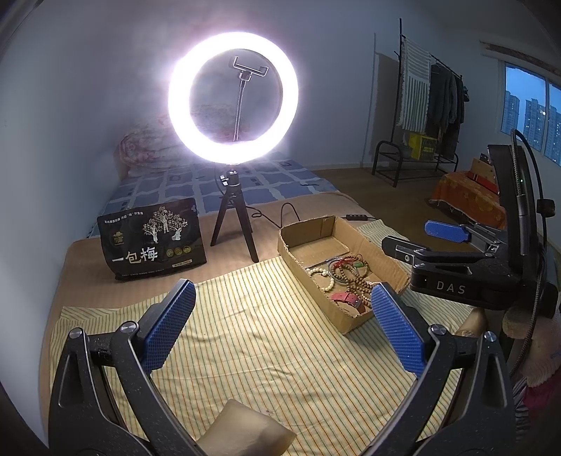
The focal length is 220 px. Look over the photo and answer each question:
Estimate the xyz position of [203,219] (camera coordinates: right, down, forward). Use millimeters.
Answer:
(-232, -5, 620)

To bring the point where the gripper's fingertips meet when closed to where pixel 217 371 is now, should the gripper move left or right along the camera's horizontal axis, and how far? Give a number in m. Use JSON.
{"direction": "left", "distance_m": 0.095}

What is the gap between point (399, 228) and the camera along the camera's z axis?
4.030ft

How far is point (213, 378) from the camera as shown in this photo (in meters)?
0.25

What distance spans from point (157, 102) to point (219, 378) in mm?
1466

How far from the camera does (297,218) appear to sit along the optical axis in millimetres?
641

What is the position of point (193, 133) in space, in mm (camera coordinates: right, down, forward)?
(-148, -149, 323)

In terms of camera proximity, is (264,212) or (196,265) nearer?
(196,265)

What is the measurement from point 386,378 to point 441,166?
3.40 metres

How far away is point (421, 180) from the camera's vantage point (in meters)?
2.03

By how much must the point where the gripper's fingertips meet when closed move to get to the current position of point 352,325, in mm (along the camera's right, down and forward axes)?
(112, 128, 168)

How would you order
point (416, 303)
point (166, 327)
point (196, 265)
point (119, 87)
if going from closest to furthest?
point (166, 327) < point (416, 303) < point (196, 265) < point (119, 87)

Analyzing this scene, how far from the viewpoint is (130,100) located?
3.175 feet

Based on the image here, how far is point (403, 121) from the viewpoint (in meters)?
1.62

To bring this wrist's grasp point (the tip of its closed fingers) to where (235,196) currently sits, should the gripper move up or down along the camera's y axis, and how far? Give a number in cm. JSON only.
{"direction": "up", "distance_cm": 8.6}

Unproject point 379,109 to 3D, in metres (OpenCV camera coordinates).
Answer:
(1.049, -1.194, 1.924)

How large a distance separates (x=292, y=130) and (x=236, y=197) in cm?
150.3

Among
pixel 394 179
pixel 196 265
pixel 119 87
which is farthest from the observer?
pixel 394 179

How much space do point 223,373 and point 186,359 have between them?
0.212 ft

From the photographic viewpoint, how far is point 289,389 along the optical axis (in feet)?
0.79

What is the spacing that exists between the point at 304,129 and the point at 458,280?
188.2 cm

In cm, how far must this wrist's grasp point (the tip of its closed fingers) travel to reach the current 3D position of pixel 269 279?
31.1

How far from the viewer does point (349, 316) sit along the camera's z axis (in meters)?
0.29

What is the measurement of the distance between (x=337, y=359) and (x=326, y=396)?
0.07 meters

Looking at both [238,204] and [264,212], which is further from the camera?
[264,212]

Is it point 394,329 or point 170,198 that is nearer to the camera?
point 394,329

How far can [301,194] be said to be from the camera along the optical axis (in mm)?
810
